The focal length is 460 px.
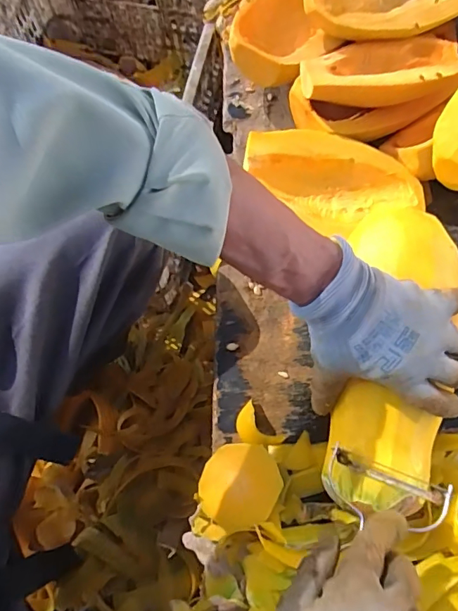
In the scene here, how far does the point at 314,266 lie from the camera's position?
330 mm

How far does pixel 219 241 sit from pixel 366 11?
0.449 metres

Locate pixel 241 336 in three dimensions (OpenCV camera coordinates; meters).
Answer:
(0.017, 0.033, 0.509)

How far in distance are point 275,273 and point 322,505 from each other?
0.252 m

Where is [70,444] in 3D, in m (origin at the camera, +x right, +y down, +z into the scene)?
(-0.151, 0.134, 0.461)

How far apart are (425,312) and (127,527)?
1.511 feet

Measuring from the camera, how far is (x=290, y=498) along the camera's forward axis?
1.451 ft

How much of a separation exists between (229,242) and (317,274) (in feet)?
0.232

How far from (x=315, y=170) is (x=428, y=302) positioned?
0.768ft

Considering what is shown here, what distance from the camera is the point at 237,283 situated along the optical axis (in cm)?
53.2

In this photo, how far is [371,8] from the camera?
554mm

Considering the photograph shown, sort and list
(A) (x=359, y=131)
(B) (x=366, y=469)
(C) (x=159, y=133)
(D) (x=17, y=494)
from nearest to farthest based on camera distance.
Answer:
(C) (x=159, y=133), (B) (x=366, y=469), (D) (x=17, y=494), (A) (x=359, y=131)

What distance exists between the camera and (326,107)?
0.527 meters

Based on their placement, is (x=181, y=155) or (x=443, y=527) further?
(x=443, y=527)

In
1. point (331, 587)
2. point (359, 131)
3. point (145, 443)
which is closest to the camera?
point (331, 587)

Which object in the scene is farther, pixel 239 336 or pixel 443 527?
pixel 239 336

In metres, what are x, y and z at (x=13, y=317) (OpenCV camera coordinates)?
(-0.188, 0.011, 0.424)

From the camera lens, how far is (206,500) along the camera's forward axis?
0.436 metres

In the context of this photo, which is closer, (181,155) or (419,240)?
(181,155)

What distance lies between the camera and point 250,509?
1.388 feet

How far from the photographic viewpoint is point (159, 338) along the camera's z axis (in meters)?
0.784

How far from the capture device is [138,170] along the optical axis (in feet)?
0.855

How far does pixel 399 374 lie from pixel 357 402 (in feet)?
0.193
